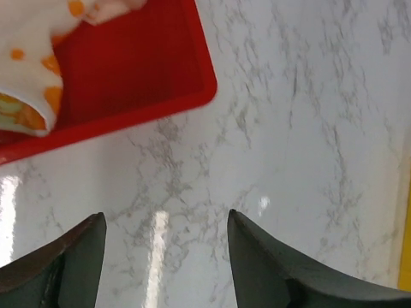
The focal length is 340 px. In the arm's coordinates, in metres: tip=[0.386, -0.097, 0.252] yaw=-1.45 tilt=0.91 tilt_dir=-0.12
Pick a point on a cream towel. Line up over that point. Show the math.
Cream towel: pixel (0, 33)
Going straight down, the gripper lands at: (105, 194)
Error right in the image ~ -0.092 m
Error up in the image ~ 0.135 m
Image right, in the arm's axes = (cos(yaw), sin(yaw)) = (cos(-1.45), sin(-1.45)) = (0.121, -0.993)
Image up, in the arm's axes = (-sin(yaw), cos(yaw)) = (0.993, 0.121)
Move = error right * image right + error up * image up = -0.092 * (0.121, -0.993) + 0.135 * (0.993, 0.121) = (0.123, 0.108) m
New position = tip + move = (0.386, -0.097) + (0.123, 0.108) = (0.509, 0.011) m
Distance to move = sqrt(0.123**2 + 0.108**2) = 0.164 m
Already lined up (within 0.02 m)? 0.164 >= 0.02, so no
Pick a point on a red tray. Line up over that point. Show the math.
Red tray: pixel (139, 67)
Going straight down, the gripper lands at: (105, 194)
Error right in the image ~ 0.038 m
Error up in the image ~ 0.145 m
Image right, in the arm's axes = (cos(yaw), sin(yaw)) = (cos(-1.45), sin(-1.45)) = (0.121, -0.993)
Image up, in the arm's axes = (-sin(yaw), cos(yaw)) = (0.993, 0.121)
Move = error right * image right + error up * image up = 0.038 * (0.121, -0.993) + 0.145 * (0.993, 0.121) = (0.149, -0.020) m
New position = tip + move = (0.386, -0.097) + (0.149, -0.020) = (0.535, -0.117) m
Distance to move = sqrt(0.149**2 + (-0.020)**2) = 0.150 m
Already lined up (within 0.02 m)? 0.150 >= 0.02, so no
